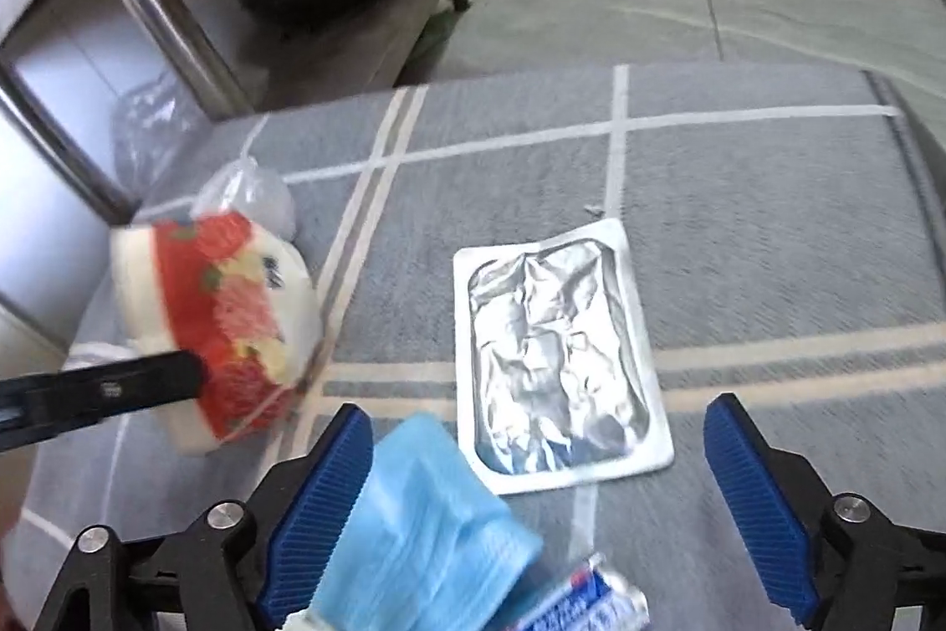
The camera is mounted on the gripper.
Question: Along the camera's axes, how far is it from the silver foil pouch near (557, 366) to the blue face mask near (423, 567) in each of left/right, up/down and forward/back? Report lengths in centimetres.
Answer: 3.7 centimeters left, 4.6 centimeters down, 5.8 centimeters back

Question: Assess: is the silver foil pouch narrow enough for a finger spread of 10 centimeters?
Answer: Yes

